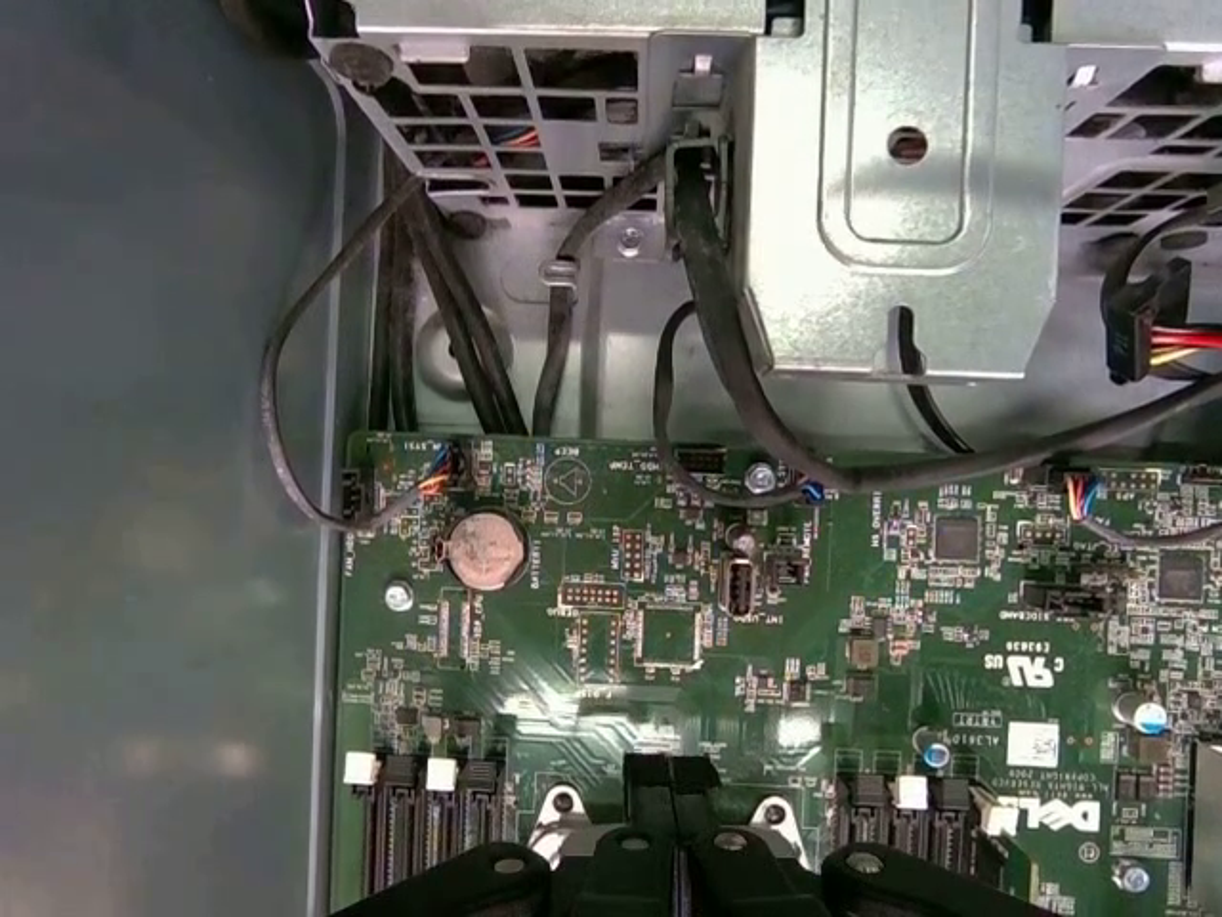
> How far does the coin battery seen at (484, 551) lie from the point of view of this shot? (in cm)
19.5
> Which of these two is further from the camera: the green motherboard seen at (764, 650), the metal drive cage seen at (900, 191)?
green motherboard
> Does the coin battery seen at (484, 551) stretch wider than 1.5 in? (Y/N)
N
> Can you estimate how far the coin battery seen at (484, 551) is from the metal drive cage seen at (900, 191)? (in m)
0.128
